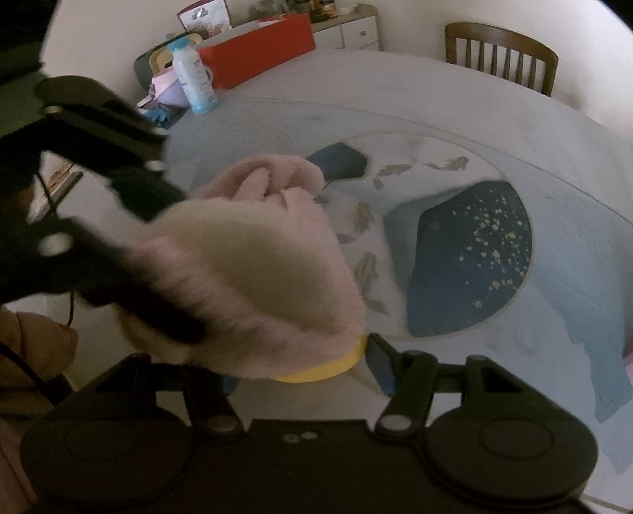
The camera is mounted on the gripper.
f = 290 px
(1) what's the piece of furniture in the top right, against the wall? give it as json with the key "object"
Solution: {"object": "wooden chair"}
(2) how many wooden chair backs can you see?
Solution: just one
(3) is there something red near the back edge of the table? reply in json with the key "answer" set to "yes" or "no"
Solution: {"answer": "yes"}
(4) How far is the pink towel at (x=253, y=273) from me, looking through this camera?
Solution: 7.6 cm
